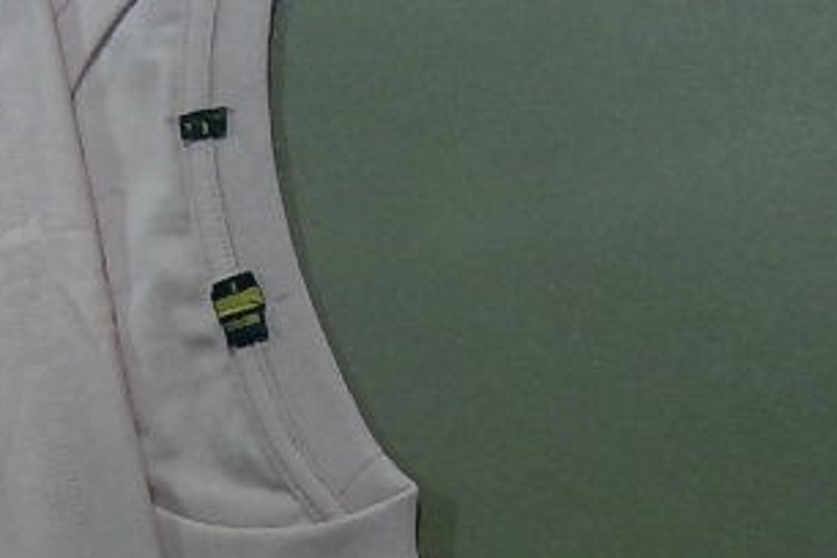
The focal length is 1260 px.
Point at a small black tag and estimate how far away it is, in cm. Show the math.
Pixel: (239, 296)
Opposite edges: (230, 276), (253, 344)
Apparent size = √((253 − 230)² + (344 − 276)²) = 72 px
Physical size ≈ 1.8 cm
Distance from the camera = focal length × physical size ÷ apparent size = 1260 × 1.8 ÷ 72 = 31.5 cm
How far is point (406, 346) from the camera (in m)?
0.30
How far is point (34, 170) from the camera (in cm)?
33.1
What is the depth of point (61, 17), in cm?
33.9
